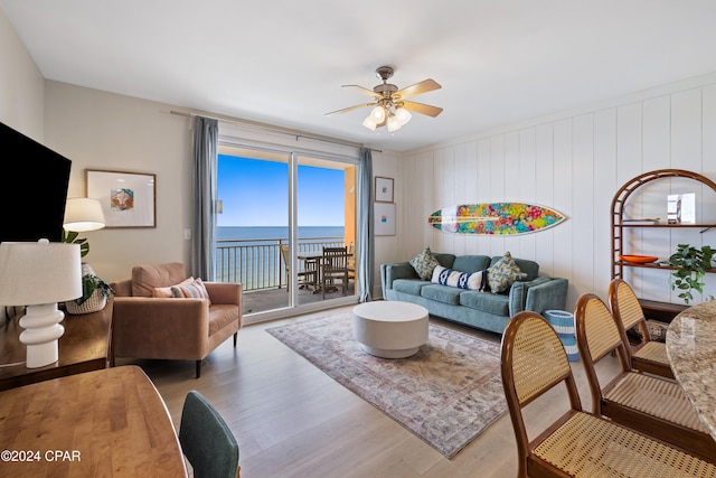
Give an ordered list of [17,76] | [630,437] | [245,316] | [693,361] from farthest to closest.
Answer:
1. [245,316]
2. [17,76]
3. [630,437]
4. [693,361]

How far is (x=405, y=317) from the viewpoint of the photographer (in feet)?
10.3

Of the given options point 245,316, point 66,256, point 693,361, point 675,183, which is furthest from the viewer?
point 245,316

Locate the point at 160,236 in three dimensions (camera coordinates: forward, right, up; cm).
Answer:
(364, -222, 3)

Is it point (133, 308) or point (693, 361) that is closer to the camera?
point (693, 361)

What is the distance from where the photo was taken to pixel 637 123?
3363 millimetres

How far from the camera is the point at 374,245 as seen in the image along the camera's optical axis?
18.3 feet

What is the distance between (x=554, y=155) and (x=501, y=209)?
918 mm

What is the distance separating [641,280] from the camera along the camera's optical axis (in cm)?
338

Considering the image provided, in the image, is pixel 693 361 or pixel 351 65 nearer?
pixel 693 361

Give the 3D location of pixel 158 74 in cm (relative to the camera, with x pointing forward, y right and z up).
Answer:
(296, -183, 151)

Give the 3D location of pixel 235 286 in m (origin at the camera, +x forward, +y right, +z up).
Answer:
(3.44, -1.30, -0.50)

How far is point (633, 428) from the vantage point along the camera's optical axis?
4.01ft

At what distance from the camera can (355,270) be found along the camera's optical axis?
5719 mm

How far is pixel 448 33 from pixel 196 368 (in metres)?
3.33

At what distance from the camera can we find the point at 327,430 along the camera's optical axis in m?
2.08

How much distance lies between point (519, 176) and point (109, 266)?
4956 millimetres

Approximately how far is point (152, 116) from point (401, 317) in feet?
11.3

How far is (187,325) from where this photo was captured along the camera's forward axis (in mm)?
2670

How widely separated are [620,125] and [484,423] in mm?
3408

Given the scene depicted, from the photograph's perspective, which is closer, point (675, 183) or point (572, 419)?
point (572, 419)

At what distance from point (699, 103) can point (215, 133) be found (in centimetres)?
497

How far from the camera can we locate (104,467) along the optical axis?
0.72 m
